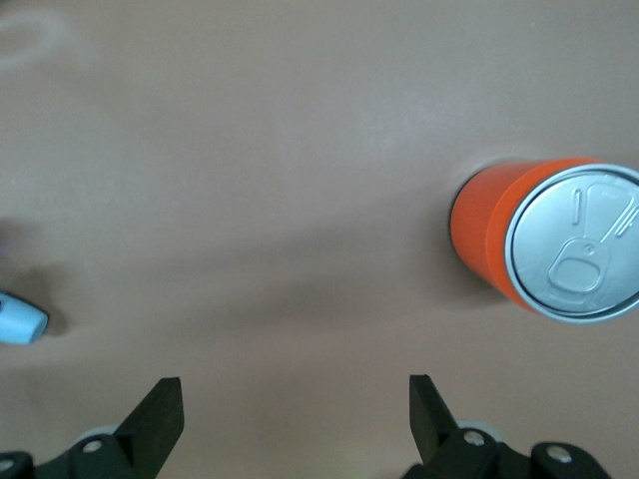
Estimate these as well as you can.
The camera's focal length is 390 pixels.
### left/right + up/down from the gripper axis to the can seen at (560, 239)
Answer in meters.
right: 0.256; up: 0.034

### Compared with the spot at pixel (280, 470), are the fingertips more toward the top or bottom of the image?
top

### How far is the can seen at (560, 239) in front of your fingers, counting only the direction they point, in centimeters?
22.9

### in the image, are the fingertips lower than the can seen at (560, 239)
yes

